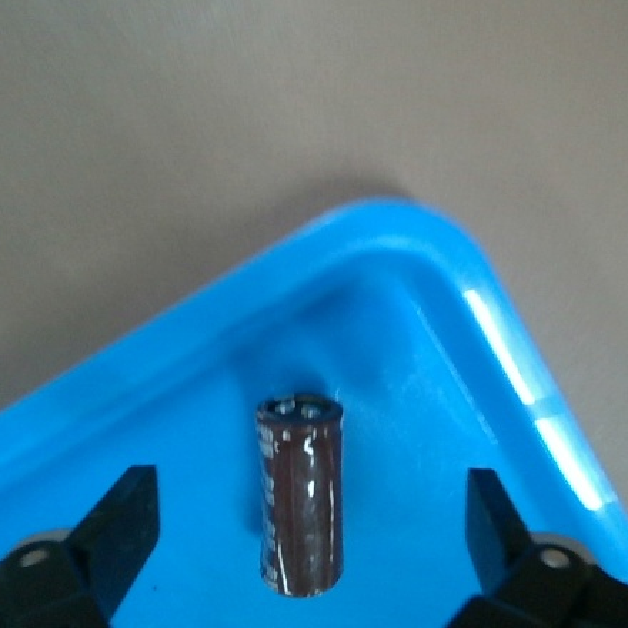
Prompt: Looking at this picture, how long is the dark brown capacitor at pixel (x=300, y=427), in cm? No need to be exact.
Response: Roughly 7 centimetres

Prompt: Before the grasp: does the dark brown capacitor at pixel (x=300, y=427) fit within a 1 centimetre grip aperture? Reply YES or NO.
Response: NO

